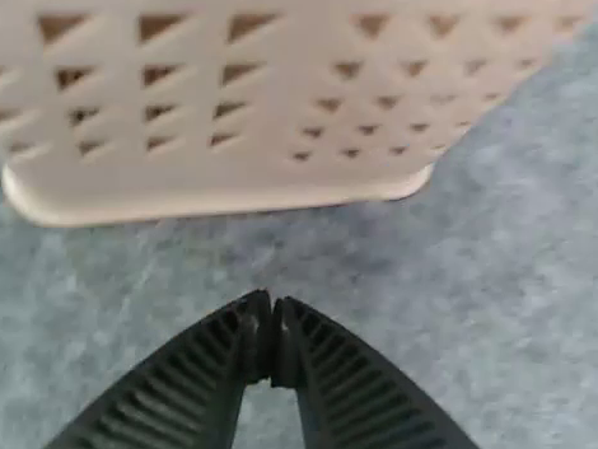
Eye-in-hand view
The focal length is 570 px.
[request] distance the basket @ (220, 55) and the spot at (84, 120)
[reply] The distance is about 37 millimeters.
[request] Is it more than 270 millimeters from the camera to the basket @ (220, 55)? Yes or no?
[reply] No.
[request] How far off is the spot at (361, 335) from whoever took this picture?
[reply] I'd say 182 millimeters.
